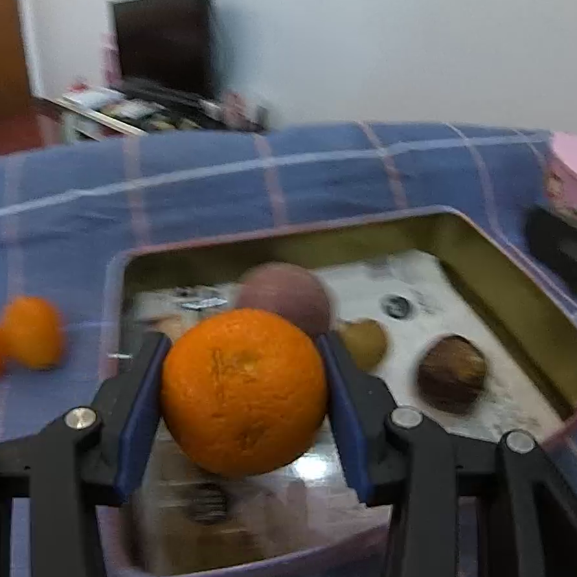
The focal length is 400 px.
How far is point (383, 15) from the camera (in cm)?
94.3
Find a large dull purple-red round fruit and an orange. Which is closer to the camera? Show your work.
Large dull purple-red round fruit: pixel (291, 291), depth ~ 16.1 cm
Orange: pixel (244, 394), depth ~ 8.7 cm
Compare the depths: 8.7 < 16.1
Closer: orange
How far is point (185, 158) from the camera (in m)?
0.260
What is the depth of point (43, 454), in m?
0.061
